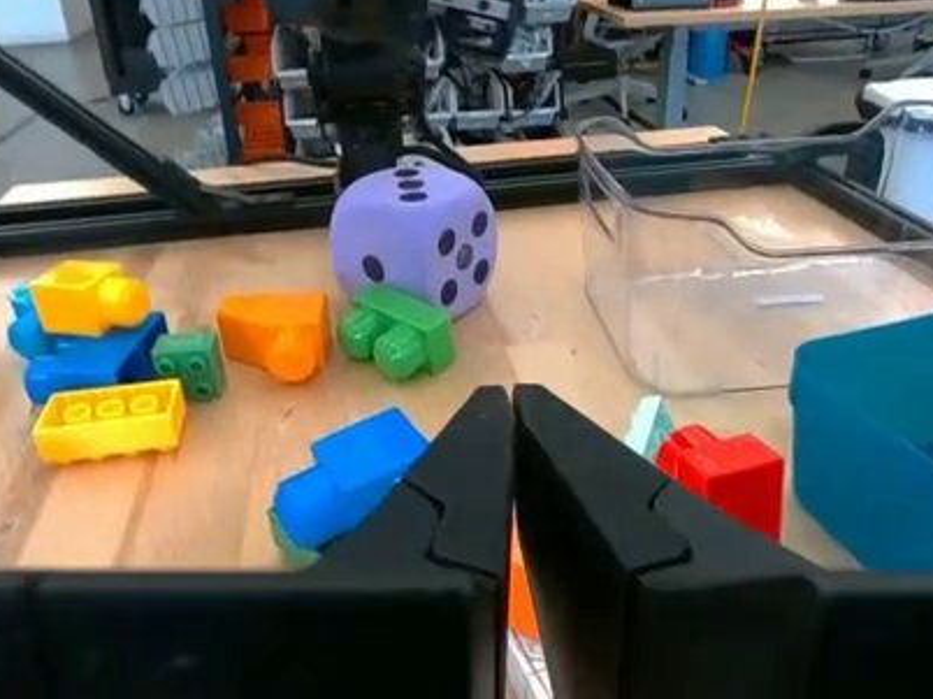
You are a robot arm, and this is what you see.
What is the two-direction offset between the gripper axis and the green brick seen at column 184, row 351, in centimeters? Left by 14.2 cm; down by 11.5 cm
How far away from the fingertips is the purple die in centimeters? 32.9 cm
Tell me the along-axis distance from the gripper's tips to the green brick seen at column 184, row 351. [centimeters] 25.9 cm
